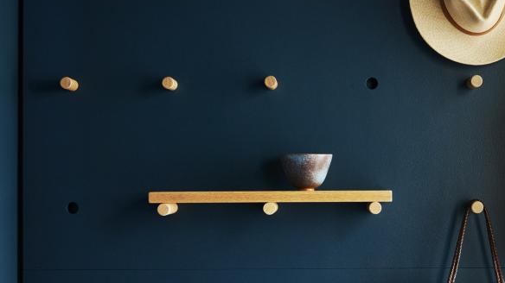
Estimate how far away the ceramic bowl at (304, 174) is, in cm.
240.2
